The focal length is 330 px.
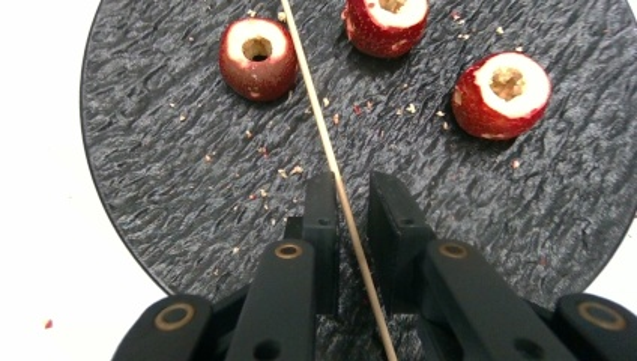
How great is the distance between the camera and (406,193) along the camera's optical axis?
89mm

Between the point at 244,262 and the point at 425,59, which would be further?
the point at 425,59

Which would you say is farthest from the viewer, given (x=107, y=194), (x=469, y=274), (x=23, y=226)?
(x=23, y=226)

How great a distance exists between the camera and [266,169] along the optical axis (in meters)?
0.124

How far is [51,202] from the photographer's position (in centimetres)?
13.1

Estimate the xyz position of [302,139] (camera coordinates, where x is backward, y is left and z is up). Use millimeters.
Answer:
(-128, 6, 16)

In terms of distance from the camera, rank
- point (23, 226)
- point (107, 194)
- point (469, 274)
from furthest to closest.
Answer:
point (23, 226) → point (107, 194) → point (469, 274)

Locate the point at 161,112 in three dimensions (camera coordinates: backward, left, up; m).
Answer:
(-0.122, 0.059, 0.026)

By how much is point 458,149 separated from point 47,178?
0.168 meters

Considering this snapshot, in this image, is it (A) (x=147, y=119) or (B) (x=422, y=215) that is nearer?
(B) (x=422, y=215)

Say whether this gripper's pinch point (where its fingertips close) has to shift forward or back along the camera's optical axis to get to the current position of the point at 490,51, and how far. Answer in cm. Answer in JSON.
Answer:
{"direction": "forward", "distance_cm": 2.2}

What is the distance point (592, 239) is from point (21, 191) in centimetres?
21.6

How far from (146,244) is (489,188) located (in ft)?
0.404

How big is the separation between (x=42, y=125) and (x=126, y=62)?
0.172 feet

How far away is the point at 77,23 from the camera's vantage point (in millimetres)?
148

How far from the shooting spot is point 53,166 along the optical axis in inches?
5.29

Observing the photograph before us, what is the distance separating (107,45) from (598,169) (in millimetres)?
186

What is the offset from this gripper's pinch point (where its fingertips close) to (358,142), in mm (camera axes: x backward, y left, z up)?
(-15, -6, 23)

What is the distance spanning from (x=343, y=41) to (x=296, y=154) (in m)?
0.053

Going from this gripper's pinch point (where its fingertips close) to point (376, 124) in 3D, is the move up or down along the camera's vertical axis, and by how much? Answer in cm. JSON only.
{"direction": "up", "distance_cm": 3.0}

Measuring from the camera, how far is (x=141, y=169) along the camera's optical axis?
0.115 metres

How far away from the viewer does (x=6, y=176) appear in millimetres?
133

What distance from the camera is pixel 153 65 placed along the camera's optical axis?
12.5 centimetres

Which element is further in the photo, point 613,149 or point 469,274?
point 613,149

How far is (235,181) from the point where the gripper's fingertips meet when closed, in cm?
4.2

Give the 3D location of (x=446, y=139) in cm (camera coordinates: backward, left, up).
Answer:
(-12.9, -5.1, 1.7)

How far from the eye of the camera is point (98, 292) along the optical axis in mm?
125
